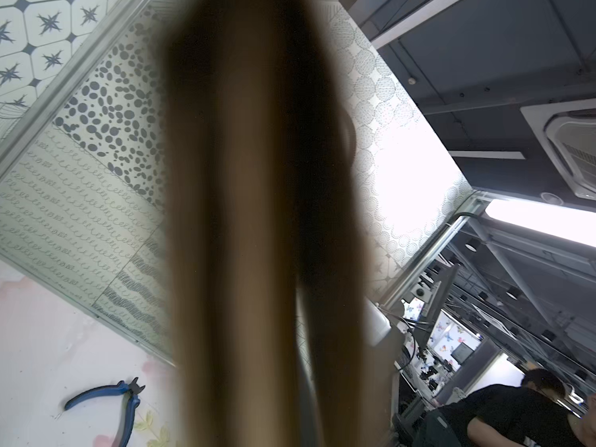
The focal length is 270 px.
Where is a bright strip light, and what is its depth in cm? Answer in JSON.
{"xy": [505, 211], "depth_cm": 74.5}
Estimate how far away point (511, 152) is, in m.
2.350
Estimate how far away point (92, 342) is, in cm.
57.4
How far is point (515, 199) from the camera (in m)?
0.739
